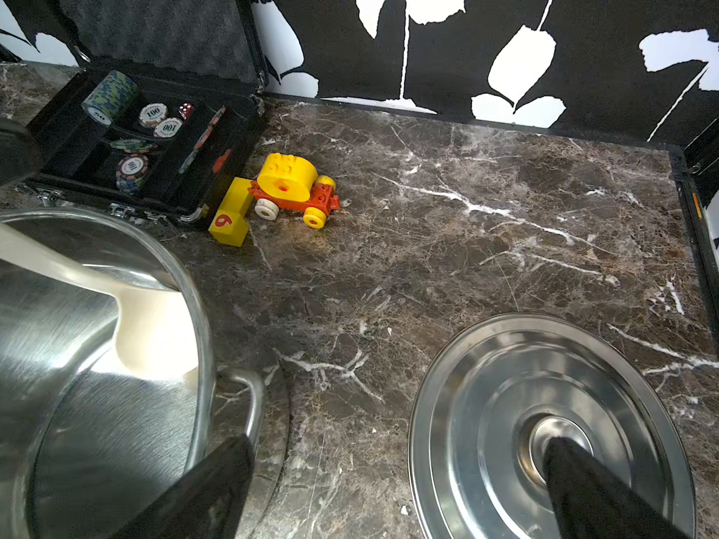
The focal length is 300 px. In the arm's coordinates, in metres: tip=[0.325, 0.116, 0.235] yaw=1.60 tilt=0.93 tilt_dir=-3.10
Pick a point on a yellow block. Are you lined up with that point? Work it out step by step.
Yellow block: pixel (229, 227)
Spot straight below the gripper: (400, 442)
Offset right in the picture ≈ -0.202 m
Offset up in the picture ≈ 0.211 m
Picture right, in the arm's axes = (cos(yaw), sin(yaw)) = (cos(1.60), sin(1.60)) = (-0.029, 1.000)
Picture up, in the arm's axes = (-sin(yaw), cos(yaw)) = (-1.000, -0.029)
Move = offset right × picture right + offset up × picture up = -0.202 × (-0.029, 1.000) + 0.211 × (-1.000, -0.029) = (-0.205, -0.208) m
Target = tip + move = (0.325, 0.116) + (-0.205, -0.208) = (0.120, -0.092) m
Length of the move = √((-0.205)² + (-0.208)²) = 0.292 m
Lined up (within 0.02 m)? 0.292 ≥ 0.02, so no
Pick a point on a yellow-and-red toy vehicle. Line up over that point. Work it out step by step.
Yellow-and-red toy vehicle: pixel (289, 186)
Spot straight below the gripper: (400, 442)
Offset right in the picture ≈ -0.129 m
Offset up in the picture ≈ 0.248 m
Picture right, in the arm's axes = (cos(yaw), sin(yaw)) = (cos(1.60), sin(1.60)) = (-0.029, 1.000)
Picture up, in the arm's axes = (-sin(yaw), cos(yaw)) = (-1.000, -0.029)
Move = offset right × picture right + offset up × picture up = -0.129 × (-0.029, 1.000) + 0.248 × (-1.000, -0.029) = (-0.244, -0.136) m
Target = tip + move = (0.325, 0.116) + (-0.244, -0.136) = (0.081, -0.020) m
Length of the move = √((-0.244)² + (-0.136)²) = 0.279 m
Lined up already (within 0.02 m)? 0.279 ≥ 0.02, so no
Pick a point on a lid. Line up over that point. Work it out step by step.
Lid: pixel (525, 380)
Spot straight below the gripper: (400, 442)
Offset right in the picture ≈ 0.128 m
Offset up in the picture ≈ 0.053 m
Picture right, in the arm's axes = (cos(yaw), sin(yaw)) = (cos(1.60), sin(1.60)) = (-0.029, 1.000)
Picture up, in the arm's axes = (-sin(yaw), cos(yaw)) = (-1.000, -0.029)
Move = offset right × picture right + offset up × picture up = 0.128 × (-0.029, 1.000) + 0.053 × (-1.000, -0.029) = (-0.057, 0.126) m
Target = tip + move = (0.325, 0.116) + (-0.057, 0.126) = (0.268, 0.242) m
Length of the move = √((-0.057)² + 0.126²) = 0.138 m
Lined up already (within 0.02 m)? 0.138 ≥ 0.02, so no
